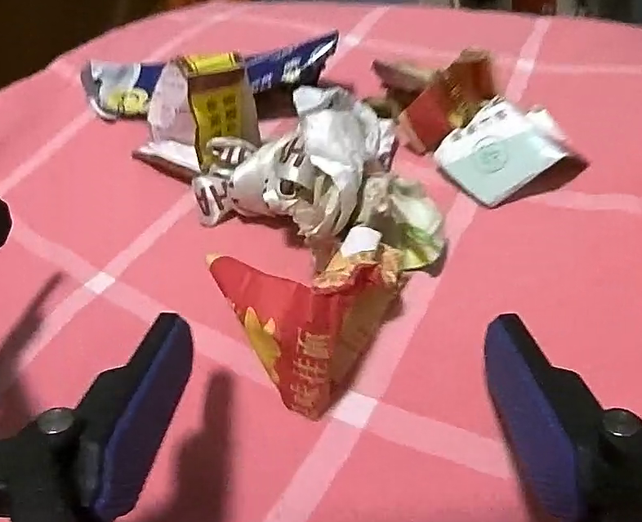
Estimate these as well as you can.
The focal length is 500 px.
camera to the spot at pixel x=561, y=11 distance pls
Round it.
~129cm
Straight-line distance, the spot at pixel x=57, y=34 to the spot at pixel x=457, y=413? Round it.
~42cm
Could you figure out which of the spot at pixel x=579, y=231 and the spot at pixel x=50, y=8 is farther away?
The spot at pixel x=50, y=8
So how much further back is the spot at pixel x=57, y=34 than the spot at pixel x=347, y=327, then? Round it.
~23cm
For this image, determine the depth of the spot at pixel x=457, y=413. Round it.
~12cm
